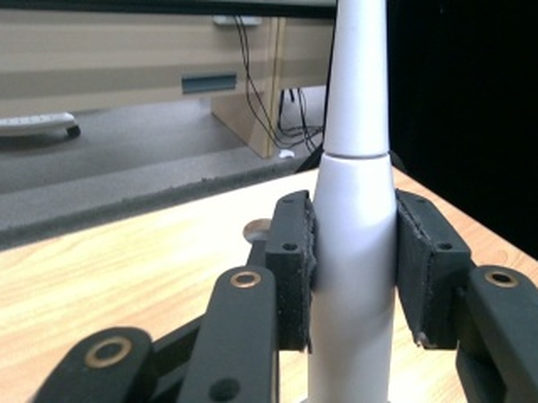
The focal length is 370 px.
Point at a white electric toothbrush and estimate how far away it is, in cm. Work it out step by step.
Location: (353, 202)
Edge pixels: (315, 200), (394, 202)
Span in pixels = sqrt((394 - 315)^2 + (202 - 200)^2) = 79 px
Real span: about 2.0 cm
Depth = focal length * real span / span in pixels = 370 * 2.0 / 79 = 9.4 cm
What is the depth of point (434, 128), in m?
0.86
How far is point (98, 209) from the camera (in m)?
1.30
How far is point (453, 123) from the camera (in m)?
0.82
